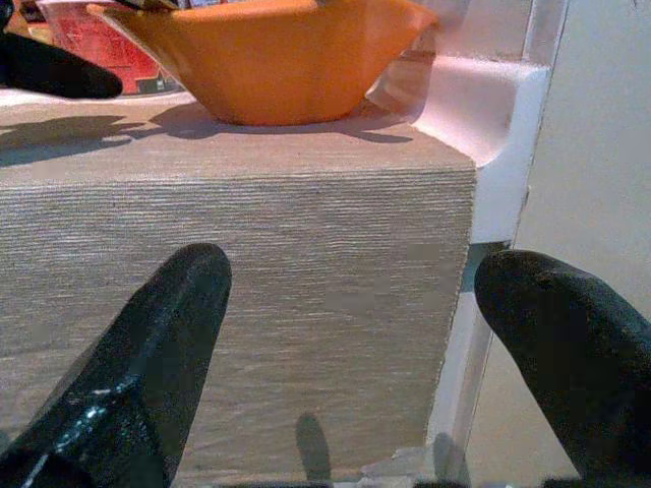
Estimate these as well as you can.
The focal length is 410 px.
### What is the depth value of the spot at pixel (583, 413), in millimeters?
70 millimeters.

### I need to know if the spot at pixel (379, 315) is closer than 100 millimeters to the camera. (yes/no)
No.

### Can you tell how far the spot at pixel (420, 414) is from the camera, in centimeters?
23.2 centimeters.

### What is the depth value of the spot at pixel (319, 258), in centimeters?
16.8 centimeters.

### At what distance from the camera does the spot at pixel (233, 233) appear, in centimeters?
15.9 centimeters.

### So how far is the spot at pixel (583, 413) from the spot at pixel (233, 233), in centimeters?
12.4 centimeters.

